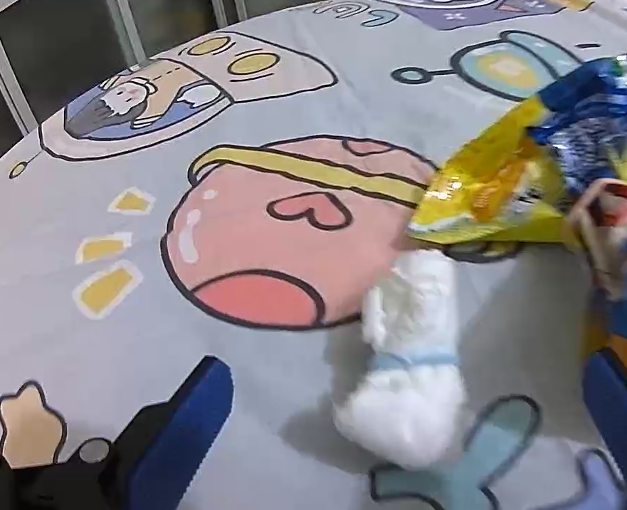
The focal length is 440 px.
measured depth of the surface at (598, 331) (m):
0.120
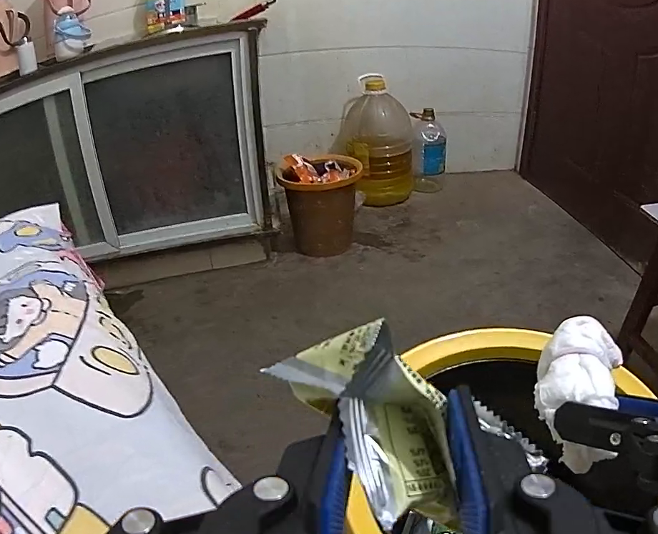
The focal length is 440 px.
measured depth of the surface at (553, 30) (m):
1.452
